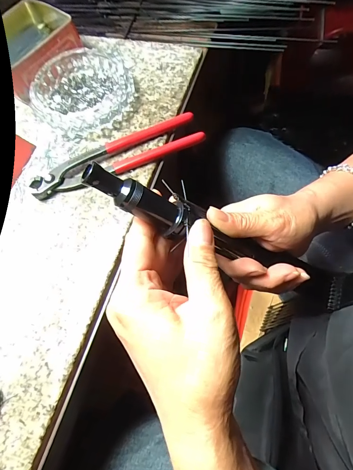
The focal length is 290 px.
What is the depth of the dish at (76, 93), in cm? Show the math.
Edge pixels: (29, 92), (135, 92)
Actual span across the view ≈ 13.3 cm
Apparent span = 135 - 29 = 106 px
Distance = focal length × actual span / apparent span = 290 × 13.3 / 106 = 36.4 cm
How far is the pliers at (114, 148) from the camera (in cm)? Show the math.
Edge pixels: (35, 198), (203, 132)
Actual span across the view ≈ 20.3 cm
Apparent span = √((203 - 35)² + (198 - 132)²) = 180 px
Distance = focal length × actual span / apparent span = 290 × 20.3 / 180 = 32.7 cm
